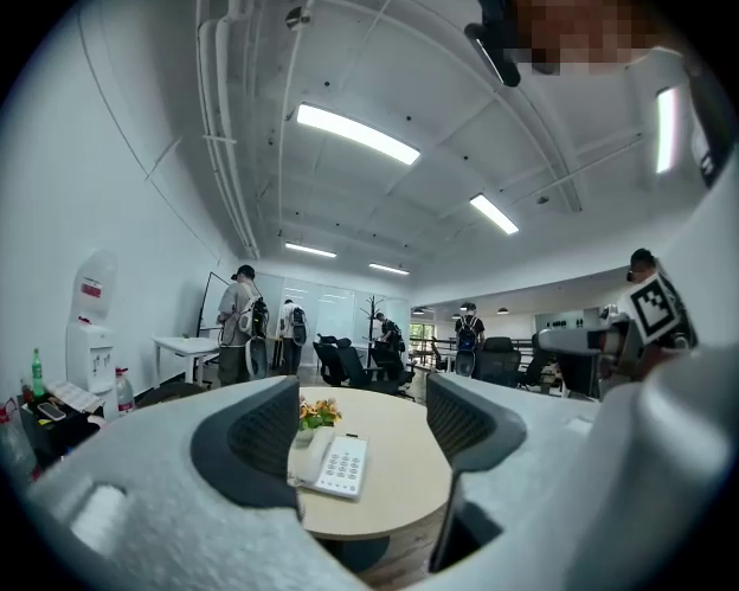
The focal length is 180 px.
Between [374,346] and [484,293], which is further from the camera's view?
[484,293]

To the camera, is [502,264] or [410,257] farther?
[410,257]

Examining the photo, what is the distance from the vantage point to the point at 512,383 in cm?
147.6

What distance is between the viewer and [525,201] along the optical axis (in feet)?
8.462

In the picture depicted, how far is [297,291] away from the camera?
4.770 meters

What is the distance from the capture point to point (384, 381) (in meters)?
2.442

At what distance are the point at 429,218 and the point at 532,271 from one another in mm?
2581

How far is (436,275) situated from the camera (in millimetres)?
5580

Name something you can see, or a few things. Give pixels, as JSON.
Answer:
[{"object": "telephone", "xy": [338, 466]}]

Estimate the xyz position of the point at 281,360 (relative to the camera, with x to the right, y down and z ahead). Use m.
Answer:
(-2.154, 1.607, 3.983)

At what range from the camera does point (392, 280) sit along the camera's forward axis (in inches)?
245.41

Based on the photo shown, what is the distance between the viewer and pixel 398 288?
6303mm

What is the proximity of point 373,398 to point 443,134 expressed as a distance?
3.069 meters

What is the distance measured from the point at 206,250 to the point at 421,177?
3.862 meters

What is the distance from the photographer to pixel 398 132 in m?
1.870

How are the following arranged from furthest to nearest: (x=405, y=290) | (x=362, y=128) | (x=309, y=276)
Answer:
(x=405, y=290), (x=309, y=276), (x=362, y=128)

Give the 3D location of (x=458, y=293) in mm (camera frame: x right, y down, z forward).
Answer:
(2503, -60, 4714)

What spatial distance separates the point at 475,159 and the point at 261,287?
5365 mm
